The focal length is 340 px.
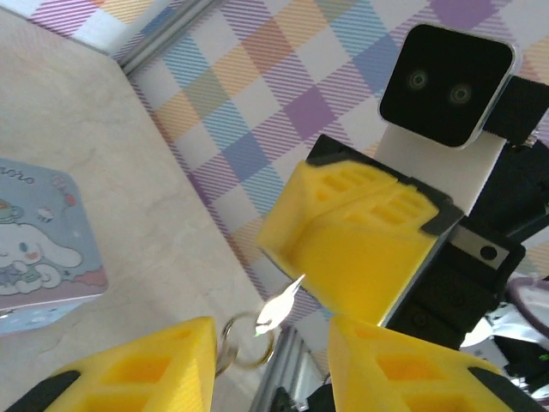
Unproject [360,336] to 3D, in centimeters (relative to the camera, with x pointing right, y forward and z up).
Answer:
(2.1, 7.7, -3.0)

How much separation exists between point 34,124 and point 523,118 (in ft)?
1.677

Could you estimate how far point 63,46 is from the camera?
1.946ft

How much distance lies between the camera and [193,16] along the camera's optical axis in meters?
0.746

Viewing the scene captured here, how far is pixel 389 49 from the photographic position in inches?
27.18

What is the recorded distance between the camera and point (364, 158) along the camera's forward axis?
15.4 centimetres

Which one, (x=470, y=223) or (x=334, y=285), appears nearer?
(x=334, y=285)

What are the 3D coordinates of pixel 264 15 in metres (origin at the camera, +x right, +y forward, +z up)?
(-0.011, 0.738, 0.424)

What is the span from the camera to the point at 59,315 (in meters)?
0.296

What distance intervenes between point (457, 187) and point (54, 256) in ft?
0.942

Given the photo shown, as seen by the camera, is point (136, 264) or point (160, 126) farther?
point (160, 126)

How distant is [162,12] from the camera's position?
731 millimetres

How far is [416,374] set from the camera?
0.072 meters

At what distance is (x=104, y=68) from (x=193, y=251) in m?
0.425

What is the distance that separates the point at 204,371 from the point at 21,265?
8.99 inches

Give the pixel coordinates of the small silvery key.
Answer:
(282, 307)

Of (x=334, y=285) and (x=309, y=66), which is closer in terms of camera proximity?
(x=334, y=285)

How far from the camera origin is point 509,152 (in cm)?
19.2
